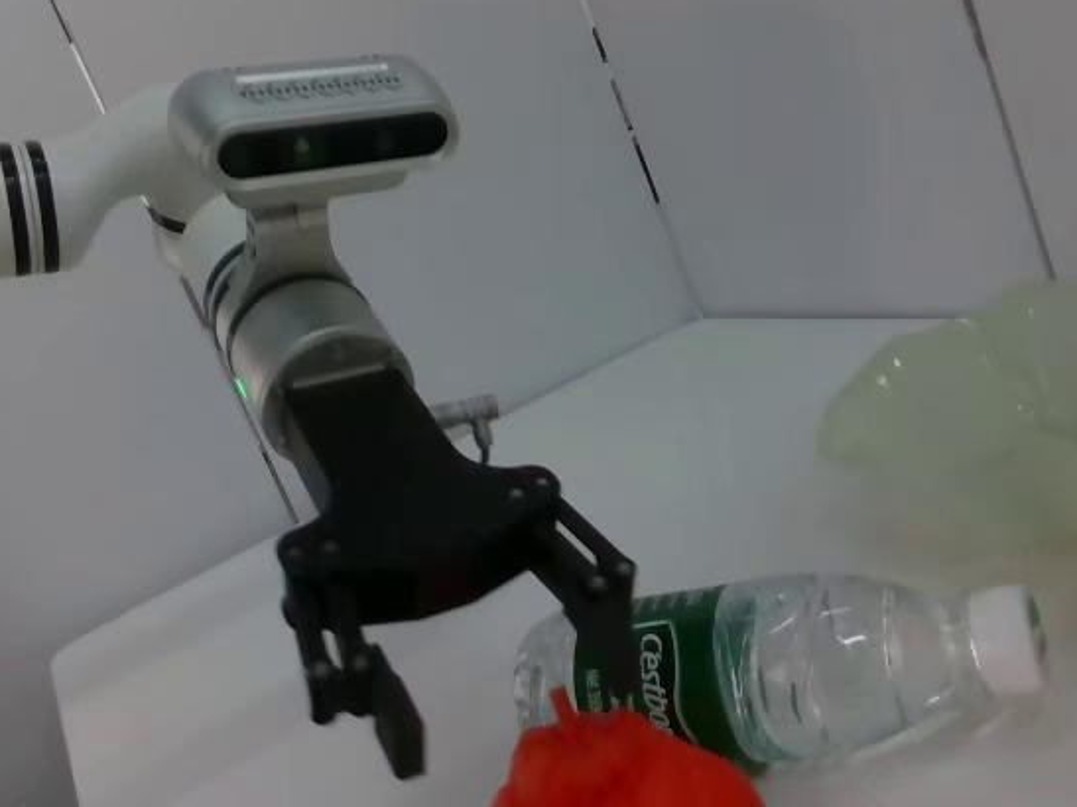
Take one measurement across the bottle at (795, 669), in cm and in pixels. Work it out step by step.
True size ≈ 18.4 cm
Endpoints: (516, 715), (1043, 629)
Size in pixels = √((1043 - 516)² + (715 - 629)²) = 534 px
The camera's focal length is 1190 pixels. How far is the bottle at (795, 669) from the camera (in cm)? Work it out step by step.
Depth = focal length × true size / size in pixels = 1190 × 18.4 / 534 = 41.0 cm
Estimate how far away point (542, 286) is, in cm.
102.6
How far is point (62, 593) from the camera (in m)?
0.889
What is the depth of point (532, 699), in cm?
43.5
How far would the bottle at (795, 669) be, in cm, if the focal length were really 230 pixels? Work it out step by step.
Depth = focal length × true size / size in pixels = 230 × 18.4 / 534 = 7.9 cm
